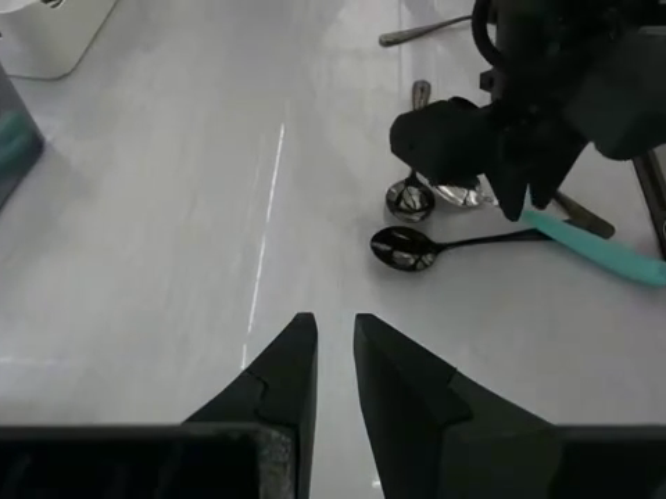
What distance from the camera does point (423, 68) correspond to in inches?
17.90

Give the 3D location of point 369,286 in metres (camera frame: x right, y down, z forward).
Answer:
(0.027, 0.028, 0.344)

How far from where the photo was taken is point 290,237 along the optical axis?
0.36 metres

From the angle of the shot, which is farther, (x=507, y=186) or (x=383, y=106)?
(x=383, y=106)

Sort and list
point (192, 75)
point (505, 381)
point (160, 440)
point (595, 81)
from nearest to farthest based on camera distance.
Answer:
point (160, 440) → point (595, 81) → point (505, 381) → point (192, 75)

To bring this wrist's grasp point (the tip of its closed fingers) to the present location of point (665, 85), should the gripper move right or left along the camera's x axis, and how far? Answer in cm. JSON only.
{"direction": "right", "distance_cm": 15.4}

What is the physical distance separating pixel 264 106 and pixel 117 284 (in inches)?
8.47

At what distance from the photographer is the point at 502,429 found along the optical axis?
5.8 centimetres

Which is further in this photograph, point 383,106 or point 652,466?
point 383,106

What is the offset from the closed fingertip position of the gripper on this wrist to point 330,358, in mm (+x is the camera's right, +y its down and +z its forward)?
(-3, 57, 208)

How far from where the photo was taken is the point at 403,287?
13.56 inches

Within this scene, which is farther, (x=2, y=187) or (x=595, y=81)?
(x=2, y=187)

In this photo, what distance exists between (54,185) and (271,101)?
8.40 inches

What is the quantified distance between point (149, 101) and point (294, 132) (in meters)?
0.15

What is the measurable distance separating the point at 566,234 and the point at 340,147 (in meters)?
0.20

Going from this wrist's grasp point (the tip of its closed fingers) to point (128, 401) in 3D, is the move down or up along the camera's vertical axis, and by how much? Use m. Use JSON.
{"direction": "down", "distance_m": 0.086}

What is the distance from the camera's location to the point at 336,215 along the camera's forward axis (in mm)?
373

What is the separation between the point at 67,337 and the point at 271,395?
0.32 m

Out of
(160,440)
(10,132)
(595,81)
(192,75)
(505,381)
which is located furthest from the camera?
(192,75)

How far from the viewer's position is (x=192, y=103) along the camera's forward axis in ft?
1.41

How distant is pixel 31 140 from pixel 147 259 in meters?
0.17

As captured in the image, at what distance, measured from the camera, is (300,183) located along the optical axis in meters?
0.39

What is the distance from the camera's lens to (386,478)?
0.271 feet

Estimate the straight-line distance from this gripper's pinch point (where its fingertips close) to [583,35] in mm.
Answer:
220

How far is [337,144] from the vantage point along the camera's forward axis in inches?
16.07

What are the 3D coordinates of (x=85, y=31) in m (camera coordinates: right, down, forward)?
(-0.263, -0.232, 0.455)

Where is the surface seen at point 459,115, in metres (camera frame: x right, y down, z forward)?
(0.074, -0.079, 0.273)
